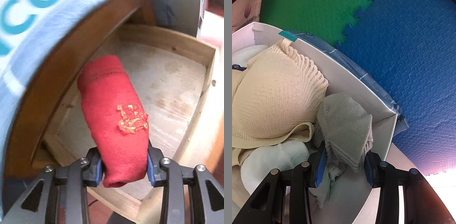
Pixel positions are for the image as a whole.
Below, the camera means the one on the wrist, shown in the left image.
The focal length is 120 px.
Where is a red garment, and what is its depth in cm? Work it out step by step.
Position in the image: (114, 119)
Opposite edges: (88, 128), (145, 112)
Apparent size = sqrt((145 - 88)^2 + (128 - 112)^2) = 59 px
Real size ≈ 4.6 cm
Depth = focal length * real size / apparent size = 120 * 4.6 / 59 = 9.4 cm
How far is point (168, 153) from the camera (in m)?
0.202
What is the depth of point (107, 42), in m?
0.301
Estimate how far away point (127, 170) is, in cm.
7.5
